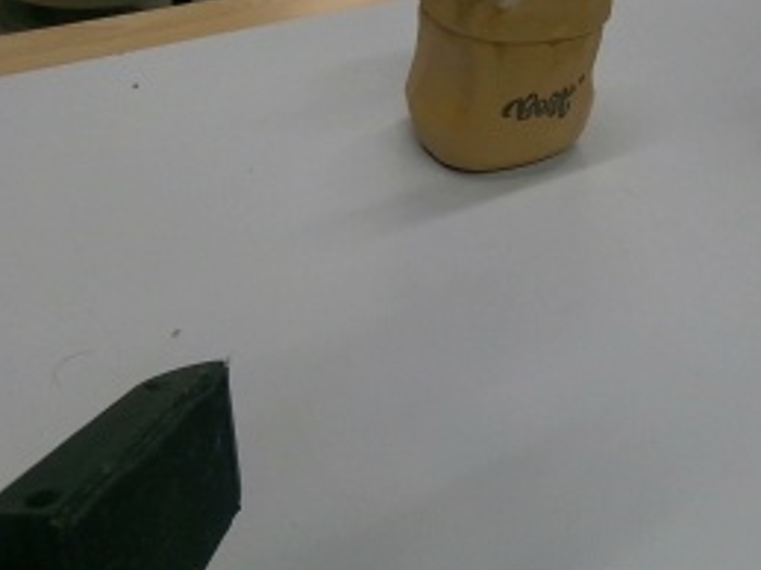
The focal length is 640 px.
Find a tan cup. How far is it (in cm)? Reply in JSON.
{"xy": [500, 92], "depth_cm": 25.5}
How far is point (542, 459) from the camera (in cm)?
19.6
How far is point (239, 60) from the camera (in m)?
0.342
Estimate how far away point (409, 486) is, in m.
0.188
